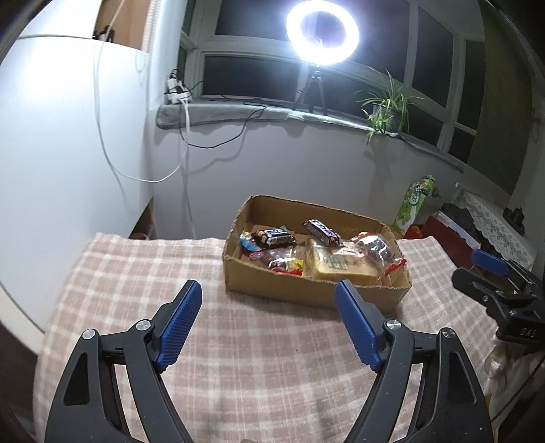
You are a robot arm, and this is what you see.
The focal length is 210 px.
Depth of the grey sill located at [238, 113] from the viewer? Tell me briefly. 58.4 centimeters from the camera.
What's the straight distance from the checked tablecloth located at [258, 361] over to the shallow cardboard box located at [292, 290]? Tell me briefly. 9.6 centimeters or so.
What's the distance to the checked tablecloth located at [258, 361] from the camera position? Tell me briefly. Looks like 20.0 centimeters.
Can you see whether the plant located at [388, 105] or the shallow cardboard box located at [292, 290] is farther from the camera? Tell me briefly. It would be the plant.
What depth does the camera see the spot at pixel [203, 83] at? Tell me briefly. Somewhere near 110.0 centimeters.
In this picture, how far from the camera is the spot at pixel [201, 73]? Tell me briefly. It's 103.4 centimeters away.
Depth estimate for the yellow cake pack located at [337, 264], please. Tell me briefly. Close to 29.0 centimeters.
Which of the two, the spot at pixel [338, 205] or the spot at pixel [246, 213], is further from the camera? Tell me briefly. I think the spot at pixel [338, 205].
